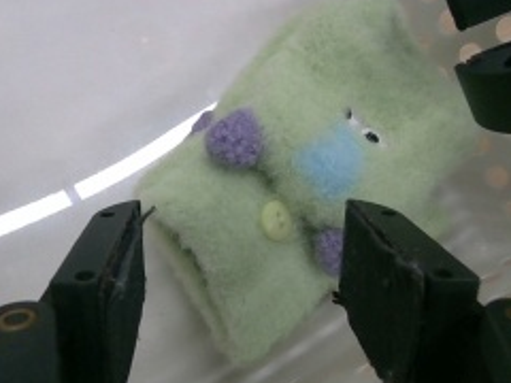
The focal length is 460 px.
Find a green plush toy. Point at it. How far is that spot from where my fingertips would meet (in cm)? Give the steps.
Where the fingertips would meet: at (248, 233), depth ≈ 11.4 cm
Green plush toy: at (301, 211), depth ≈ 12.9 cm
Forward = object depth − fingertip depth = 12.9 − 11.4 = 1.5 cm
Right of the fingertips ≈ 1.6 cm
Down from the fingertips ≈ -0.5 cm
Distance = √(forward² + right² + down²) = √(1.5² + 1.6² + (-0.5)²) = 2.2 cm
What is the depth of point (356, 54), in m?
0.141
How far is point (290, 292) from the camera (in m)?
0.131
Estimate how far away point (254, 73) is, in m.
0.139
